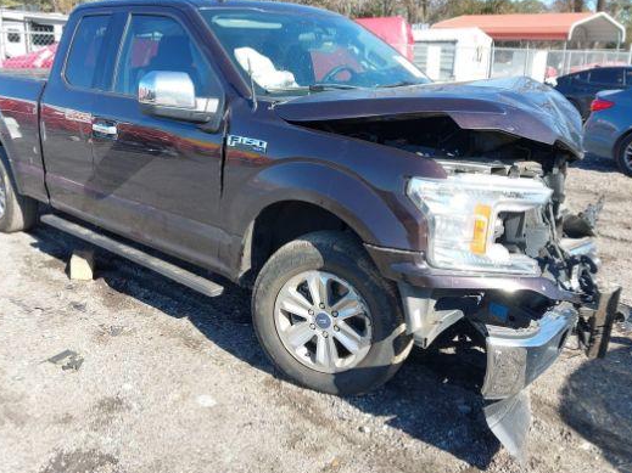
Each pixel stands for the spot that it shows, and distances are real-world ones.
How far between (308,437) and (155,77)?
6.53ft

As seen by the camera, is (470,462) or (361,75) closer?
(470,462)

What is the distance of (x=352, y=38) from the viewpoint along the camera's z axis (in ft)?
14.4

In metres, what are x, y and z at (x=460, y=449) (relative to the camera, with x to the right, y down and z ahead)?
(0.67, 0.98, 2.98)

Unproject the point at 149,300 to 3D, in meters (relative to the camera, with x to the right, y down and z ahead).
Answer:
(-1.18, 0.46, 4.47)

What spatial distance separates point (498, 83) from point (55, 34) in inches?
858

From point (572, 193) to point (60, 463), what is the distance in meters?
6.90

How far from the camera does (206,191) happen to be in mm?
3527

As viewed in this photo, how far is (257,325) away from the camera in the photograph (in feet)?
11.1

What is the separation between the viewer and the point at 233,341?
3.91m

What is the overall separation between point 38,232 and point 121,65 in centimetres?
247

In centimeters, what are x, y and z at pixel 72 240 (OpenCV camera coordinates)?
(-223, 3, 576)

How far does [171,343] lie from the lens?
152 inches

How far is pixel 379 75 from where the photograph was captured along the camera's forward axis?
4.12 meters

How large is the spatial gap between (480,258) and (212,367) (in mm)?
1684

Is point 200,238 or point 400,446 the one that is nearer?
point 400,446

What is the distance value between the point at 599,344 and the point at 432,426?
879mm

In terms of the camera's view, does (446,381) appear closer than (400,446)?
No

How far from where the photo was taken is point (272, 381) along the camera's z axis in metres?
3.48

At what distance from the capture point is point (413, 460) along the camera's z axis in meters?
2.89

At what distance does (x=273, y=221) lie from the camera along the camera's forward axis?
3472 millimetres
